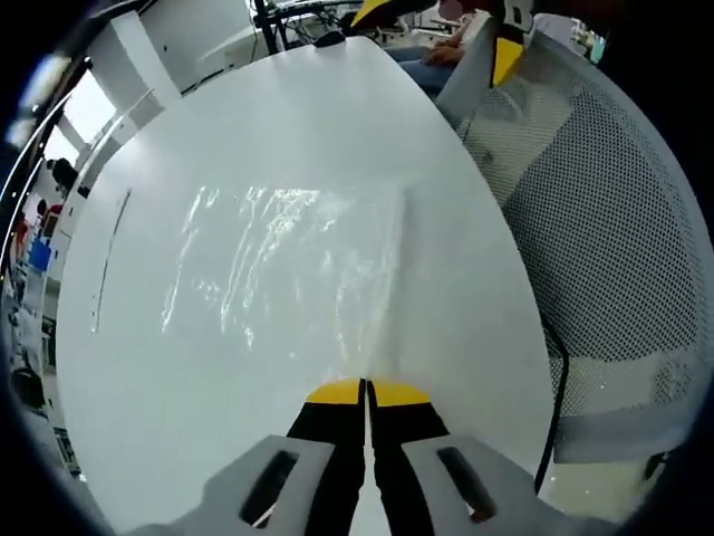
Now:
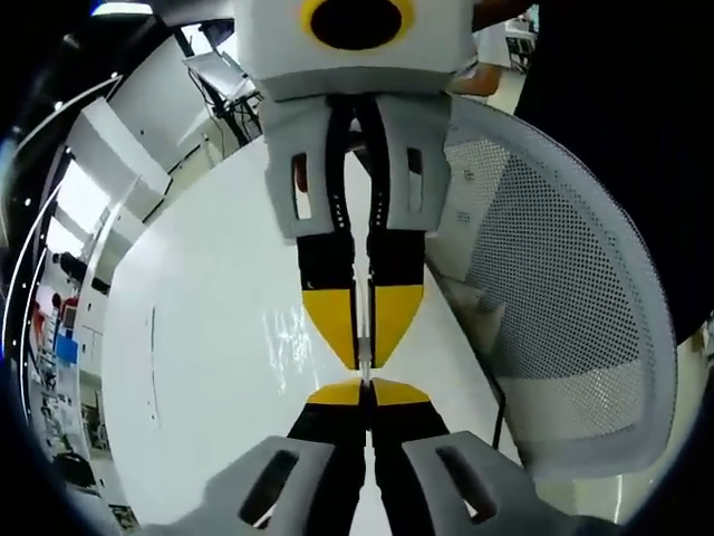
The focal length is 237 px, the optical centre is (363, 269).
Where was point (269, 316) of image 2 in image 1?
[266, 187]
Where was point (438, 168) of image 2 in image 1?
moved
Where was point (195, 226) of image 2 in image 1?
[204, 111]
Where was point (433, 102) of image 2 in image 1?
moved
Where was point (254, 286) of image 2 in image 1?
[258, 157]
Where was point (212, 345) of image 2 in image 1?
[182, 222]
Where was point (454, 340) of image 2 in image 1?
[506, 256]
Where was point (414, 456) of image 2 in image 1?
on the gripper
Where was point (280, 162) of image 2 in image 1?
moved
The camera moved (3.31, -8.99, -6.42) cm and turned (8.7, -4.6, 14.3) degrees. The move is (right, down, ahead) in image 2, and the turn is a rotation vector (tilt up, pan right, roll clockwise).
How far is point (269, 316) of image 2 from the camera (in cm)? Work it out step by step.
In image 1: (266, 187)
Lens distortion: too large to triangulate
Depth ≈ 30.2 cm
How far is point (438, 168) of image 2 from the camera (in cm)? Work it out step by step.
In image 1: it moved, so can't triangulate
Depth ≈ 8.5 cm
